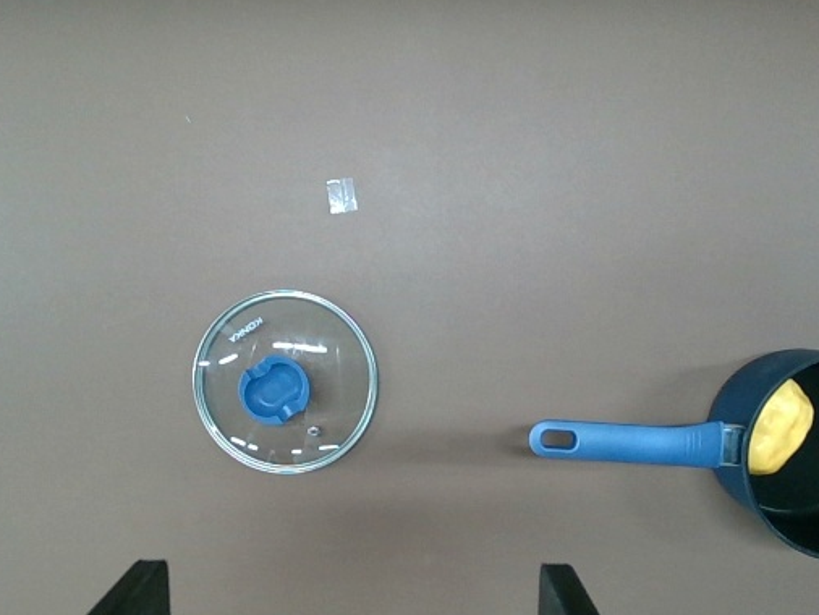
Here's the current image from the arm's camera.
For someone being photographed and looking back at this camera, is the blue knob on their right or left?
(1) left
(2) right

(2)

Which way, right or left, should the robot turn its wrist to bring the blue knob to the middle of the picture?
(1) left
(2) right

(1)

